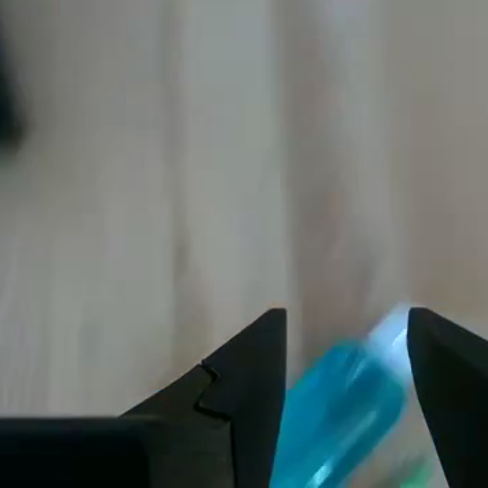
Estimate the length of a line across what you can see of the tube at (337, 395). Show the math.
True span ≈ 3.6 cm
Opposite edges: (306, 370), (386, 435)
Span in pixels = sqrt((386 - 306)^2 + (435 - 370)^2) = 103 px
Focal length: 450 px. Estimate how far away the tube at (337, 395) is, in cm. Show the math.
Distance from the camera = focal length * true span / span in pixels = 450 * 3.6 / 103 = 15.7 cm
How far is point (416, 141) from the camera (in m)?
0.189
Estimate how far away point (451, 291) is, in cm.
18.0
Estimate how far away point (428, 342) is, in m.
0.091
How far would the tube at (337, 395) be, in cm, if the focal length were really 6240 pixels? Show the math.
Distance from the camera = focal length * true span / span in pixels = 6240 * 3.6 / 103 = 218.1 cm
